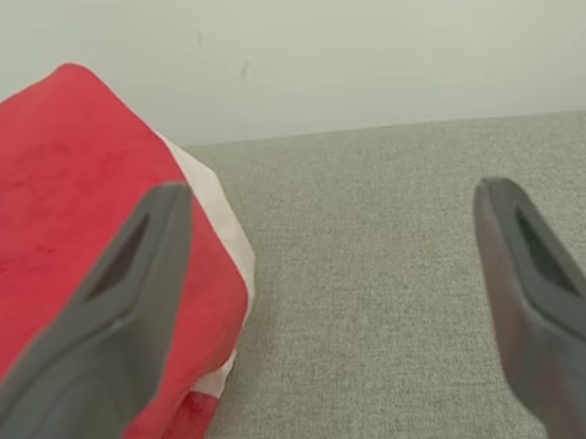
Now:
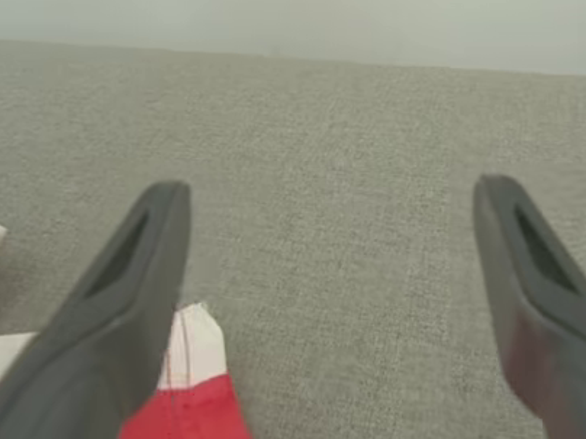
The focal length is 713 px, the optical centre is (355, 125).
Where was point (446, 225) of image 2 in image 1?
[262, 244]
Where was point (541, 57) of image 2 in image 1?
[365, 121]
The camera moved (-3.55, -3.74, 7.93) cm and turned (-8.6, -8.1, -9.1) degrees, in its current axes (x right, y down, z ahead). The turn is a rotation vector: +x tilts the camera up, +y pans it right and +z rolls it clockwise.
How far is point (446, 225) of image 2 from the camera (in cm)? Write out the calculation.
In image 1: (262, 244)
Lens distortion: small
Corrected for the turn = (262, 244) rotated by (8.6, 8.1, 9.1) degrees = (355, 128)
Parallax in y = 128 - 225 = -97 px
Pixels from centre = 128 - 125 = 3 px
Depth = (focal length * move down - pixels from centre * move ahead) / parallax = (713 * (-3.74) - 3 * 7.93) / (-97) = (-2666.62 - 23.79) / (-97) = -2690.41 / (-97) = 27.7 cm
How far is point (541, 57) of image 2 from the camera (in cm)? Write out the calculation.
In image 1: (365, 121)
Lens distortion: small
Corrected for the turn = (365, 121) rotated by (8.6, 8.1, 9.1) degrees = (476, 22)
Parallax in x = 476 - 541 = -65 px
Pixels from centre = 476 - 355 = 121 px
Depth = (focal length * move right - pixels from centre * move ahead) / parallax = (713 * (-3.55) - 121 * 7.93) / (-65) = (-2531.15 - 959.53) / (-65) = -3490.68 / (-65) = 53.7 cm
